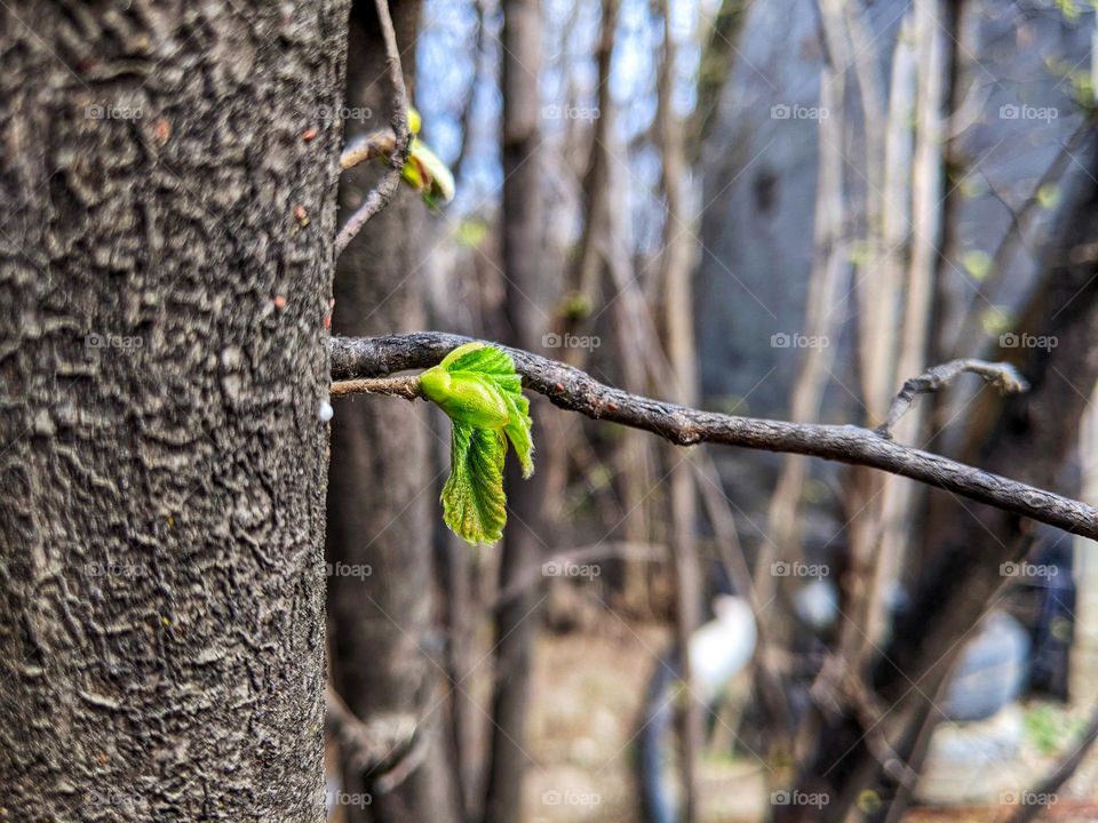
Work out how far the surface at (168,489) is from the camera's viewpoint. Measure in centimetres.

It's roughly 16.5 cm from the lens.

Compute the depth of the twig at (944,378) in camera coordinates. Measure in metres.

Its depth is about 0.219 m.

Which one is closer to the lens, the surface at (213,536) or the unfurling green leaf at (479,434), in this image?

The surface at (213,536), I think.

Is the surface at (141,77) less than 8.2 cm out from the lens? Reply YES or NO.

NO

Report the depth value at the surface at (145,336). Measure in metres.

Its depth is about 0.160 m.

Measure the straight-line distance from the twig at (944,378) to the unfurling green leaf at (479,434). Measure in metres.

Looks like 0.089 m.

